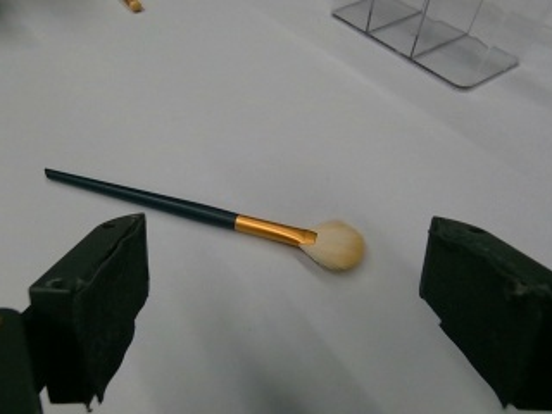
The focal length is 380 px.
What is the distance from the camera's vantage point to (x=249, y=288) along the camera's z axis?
0.500 ft

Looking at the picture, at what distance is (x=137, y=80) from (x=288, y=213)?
0.149m

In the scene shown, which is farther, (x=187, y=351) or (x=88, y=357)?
(x=187, y=351)

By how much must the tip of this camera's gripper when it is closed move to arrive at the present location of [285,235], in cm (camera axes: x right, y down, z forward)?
(0.3, 0.6, 4.9)

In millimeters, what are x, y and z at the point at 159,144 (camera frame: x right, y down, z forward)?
(-65, -35, 206)

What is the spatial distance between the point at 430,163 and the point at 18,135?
233mm

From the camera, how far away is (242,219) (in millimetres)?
165

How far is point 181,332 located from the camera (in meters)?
0.141

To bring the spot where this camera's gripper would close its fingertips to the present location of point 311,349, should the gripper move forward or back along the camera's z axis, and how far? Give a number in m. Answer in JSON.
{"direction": "forward", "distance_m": 0.025}

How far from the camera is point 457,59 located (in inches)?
10.05

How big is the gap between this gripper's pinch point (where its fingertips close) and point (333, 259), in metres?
0.051

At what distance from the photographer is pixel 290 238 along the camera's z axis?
0.161m

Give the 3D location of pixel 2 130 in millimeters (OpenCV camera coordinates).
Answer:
(-166, -47, 214)

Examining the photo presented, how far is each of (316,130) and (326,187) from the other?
0.043m

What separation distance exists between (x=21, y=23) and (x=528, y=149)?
1.248ft

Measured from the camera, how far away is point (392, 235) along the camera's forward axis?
0.556ft

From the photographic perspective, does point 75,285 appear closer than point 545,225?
Yes

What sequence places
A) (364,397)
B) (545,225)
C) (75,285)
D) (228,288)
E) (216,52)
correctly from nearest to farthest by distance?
(75,285), (364,397), (228,288), (545,225), (216,52)

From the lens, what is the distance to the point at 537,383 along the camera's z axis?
0.068 meters

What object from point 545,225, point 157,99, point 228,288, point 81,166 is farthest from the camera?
point 157,99

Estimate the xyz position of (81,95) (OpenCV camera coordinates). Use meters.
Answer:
(-0.127, -0.073, 0.236)

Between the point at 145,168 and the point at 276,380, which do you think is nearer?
the point at 276,380

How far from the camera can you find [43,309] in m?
0.060

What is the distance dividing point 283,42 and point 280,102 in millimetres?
71

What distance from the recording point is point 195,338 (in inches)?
5.50

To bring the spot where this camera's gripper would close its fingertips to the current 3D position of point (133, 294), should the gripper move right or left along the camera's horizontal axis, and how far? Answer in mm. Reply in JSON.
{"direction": "left", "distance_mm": 33}

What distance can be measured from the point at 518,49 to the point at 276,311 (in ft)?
0.795
